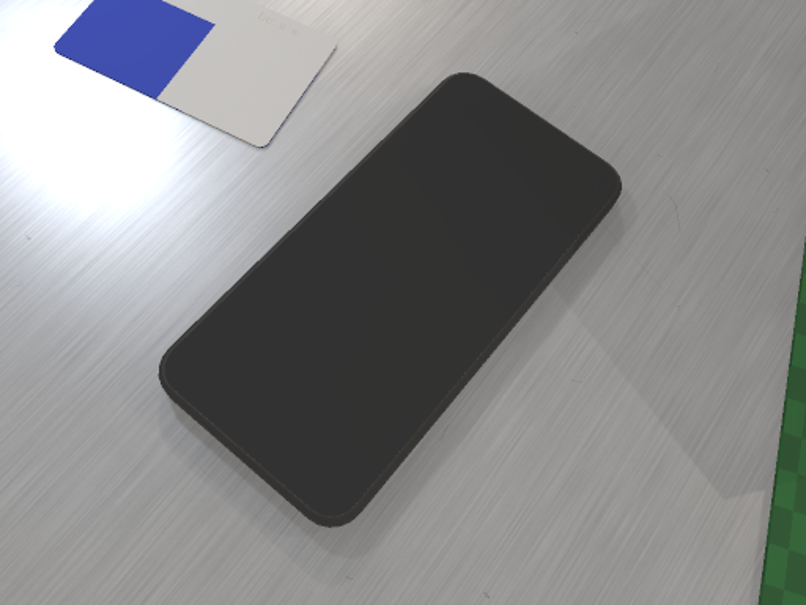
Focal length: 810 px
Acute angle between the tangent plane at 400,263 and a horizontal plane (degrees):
0 deg
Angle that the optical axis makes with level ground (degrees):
66 deg
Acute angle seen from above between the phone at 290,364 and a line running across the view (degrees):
51 deg
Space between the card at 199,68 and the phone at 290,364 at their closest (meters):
0.030 metres
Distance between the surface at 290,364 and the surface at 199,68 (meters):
0.118 metres
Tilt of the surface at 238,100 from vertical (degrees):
90 deg
